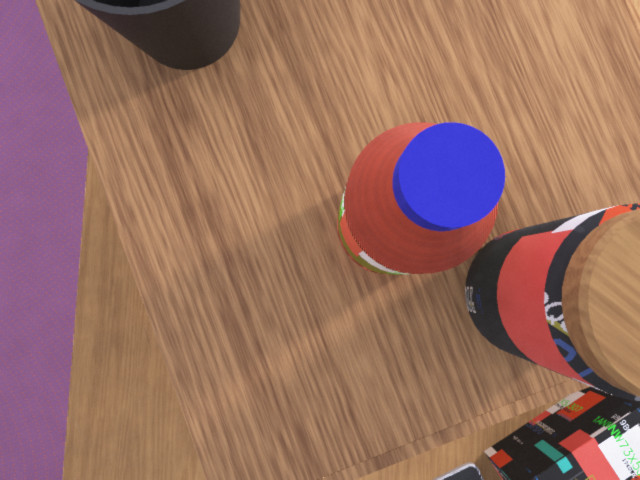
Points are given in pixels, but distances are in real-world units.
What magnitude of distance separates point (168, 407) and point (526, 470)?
1.223 ft

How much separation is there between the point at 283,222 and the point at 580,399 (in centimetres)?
43.5

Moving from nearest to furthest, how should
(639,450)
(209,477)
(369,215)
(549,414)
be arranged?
(369,215), (209,477), (639,450), (549,414)

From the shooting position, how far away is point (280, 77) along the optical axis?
28.7 centimetres

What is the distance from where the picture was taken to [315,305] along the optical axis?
279 millimetres

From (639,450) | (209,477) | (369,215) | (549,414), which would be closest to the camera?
(369,215)

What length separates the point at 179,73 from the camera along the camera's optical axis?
0.943 ft

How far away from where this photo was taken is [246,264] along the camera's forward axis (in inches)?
11.02

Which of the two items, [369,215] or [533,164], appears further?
[533,164]

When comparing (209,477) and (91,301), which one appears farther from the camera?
(91,301)

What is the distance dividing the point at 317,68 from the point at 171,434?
0.446 m

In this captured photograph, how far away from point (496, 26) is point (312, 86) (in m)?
0.109

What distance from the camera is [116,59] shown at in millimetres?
288

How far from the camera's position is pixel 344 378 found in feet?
0.905

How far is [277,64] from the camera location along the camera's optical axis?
0.288m

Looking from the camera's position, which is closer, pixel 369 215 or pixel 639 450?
pixel 369 215

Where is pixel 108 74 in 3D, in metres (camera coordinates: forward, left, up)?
(0.287, 0.118, 0.093)

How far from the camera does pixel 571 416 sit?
524 millimetres

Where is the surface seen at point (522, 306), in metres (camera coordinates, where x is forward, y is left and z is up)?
(0.196, -0.078, -0.025)

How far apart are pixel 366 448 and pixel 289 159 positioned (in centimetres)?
16.1

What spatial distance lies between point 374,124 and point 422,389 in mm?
147

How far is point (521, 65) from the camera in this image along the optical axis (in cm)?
28.8

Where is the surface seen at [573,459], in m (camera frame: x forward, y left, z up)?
(0.467, -0.231, -0.200)
